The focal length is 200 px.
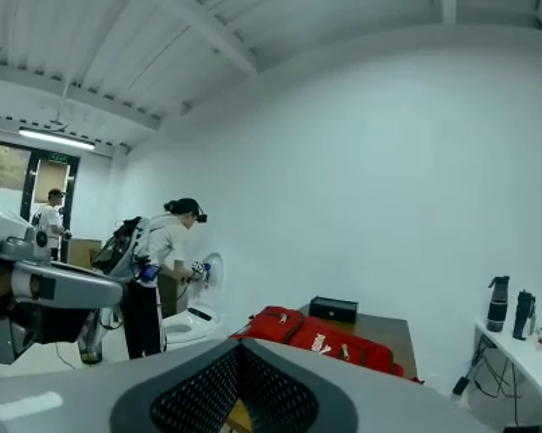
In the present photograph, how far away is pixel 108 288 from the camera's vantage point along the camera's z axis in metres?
0.136

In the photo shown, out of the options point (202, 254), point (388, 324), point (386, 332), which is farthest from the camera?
point (202, 254)

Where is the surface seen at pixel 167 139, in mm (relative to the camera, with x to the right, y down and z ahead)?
(-1368, -1086, 2498)

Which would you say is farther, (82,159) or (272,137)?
(82,159)

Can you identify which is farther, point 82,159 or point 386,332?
point 82,159

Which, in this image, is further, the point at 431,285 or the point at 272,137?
the point at 272,137

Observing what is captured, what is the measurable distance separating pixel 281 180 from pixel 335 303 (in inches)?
35.16

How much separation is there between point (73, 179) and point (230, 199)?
374.7 cm

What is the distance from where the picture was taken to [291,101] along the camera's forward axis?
1.554 metres

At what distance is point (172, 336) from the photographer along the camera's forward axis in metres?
1.172

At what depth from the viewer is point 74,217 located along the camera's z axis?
2.867m

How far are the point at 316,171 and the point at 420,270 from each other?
86.1 centimetres

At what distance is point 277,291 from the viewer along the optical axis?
4.394ft

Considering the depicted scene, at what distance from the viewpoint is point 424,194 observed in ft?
3.352

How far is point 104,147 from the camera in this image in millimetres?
3220

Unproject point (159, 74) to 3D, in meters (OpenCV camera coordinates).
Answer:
(-1.177, -1.629, 1.866)

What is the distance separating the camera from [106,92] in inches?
76.08

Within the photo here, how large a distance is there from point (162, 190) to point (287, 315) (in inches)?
92.41

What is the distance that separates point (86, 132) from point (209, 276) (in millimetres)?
3598

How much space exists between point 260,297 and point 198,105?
2.255m

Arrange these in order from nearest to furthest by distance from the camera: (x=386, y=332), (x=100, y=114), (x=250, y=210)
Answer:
(x=386, y=332)
(x=250, y=210)
(x=100, y=114)

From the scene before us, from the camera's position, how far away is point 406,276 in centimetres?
99.2

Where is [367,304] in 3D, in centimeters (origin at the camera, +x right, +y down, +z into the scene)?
(56.6, 48.7, 105.7)
